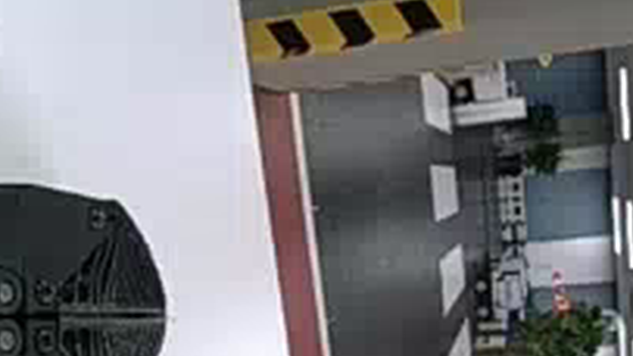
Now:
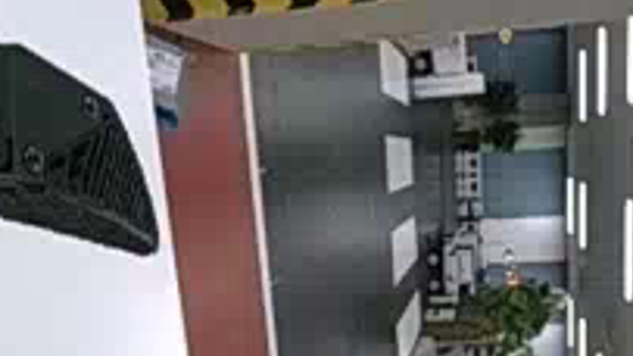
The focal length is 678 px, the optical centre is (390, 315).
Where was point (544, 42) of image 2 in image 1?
[582, 63]
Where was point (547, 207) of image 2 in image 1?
[593, 228]
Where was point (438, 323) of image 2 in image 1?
[488, 350]
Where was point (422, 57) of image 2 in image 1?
[462, 85]
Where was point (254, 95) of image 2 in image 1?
[304, 133]
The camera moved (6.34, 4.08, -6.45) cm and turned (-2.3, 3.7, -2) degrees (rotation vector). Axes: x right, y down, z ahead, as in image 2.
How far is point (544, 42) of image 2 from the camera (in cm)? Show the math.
Match in image 1: (582, 63)
Lens distortion: small
Without the rotation = (582, 63) rotated by (2.3, -3.7, 2) degrees = (547, 42)
Disparity in x = 547 − 544 = 3 px, too small to triangulate
Depth ≈ 1239.0 cm
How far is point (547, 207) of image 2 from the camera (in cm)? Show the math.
Match in image 1: (593, 228)
Lens distortion: small
Without the rotation = (593, 228) rotated by (2.3, -3.7, 2) degrees = (550, 208)
Disparity in x = 550 − 547 = 3 px, too small to triangulate
Depth ≈ 1306.4 cm
